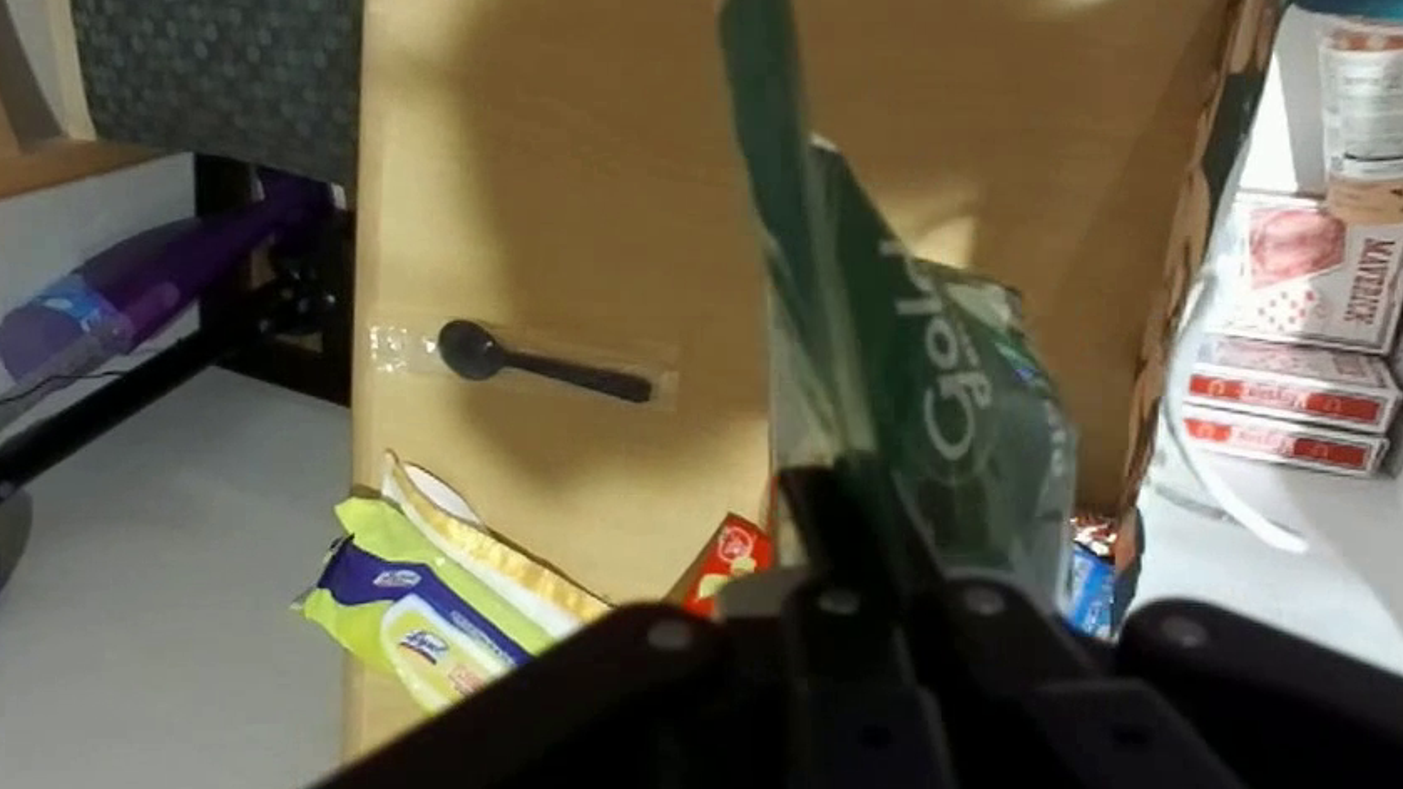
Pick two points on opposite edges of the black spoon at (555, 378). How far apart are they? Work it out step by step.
Physical size: about 12.5 cm
Endpoints: (437, 340), (630, 402)
Apparent size = sqrt((630 - 437)^2 + (402 - 340)^2) = 203 px
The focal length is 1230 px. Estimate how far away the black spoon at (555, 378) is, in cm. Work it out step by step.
Distance = focal length * physical size / apparent size = 1230 * 12.5 / 203 = 75.7 cm
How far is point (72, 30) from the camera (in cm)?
111.3
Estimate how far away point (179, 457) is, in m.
1.473
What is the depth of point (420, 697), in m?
0.825
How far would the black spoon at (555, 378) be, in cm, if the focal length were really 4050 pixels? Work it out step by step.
Distance = focal length * physical size / apparent size = 4050 * 12.5 / 203 = 249.4 cm
